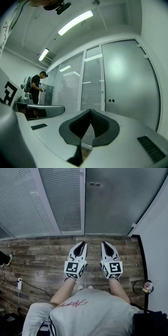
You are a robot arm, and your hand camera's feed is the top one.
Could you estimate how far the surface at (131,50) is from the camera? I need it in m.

0.590 m

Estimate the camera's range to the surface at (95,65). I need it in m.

0.937 m

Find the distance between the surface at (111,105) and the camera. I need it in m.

0.593 m

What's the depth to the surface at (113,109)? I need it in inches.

22.2 in

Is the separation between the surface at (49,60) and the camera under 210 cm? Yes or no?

no

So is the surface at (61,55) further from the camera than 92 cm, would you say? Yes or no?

yes

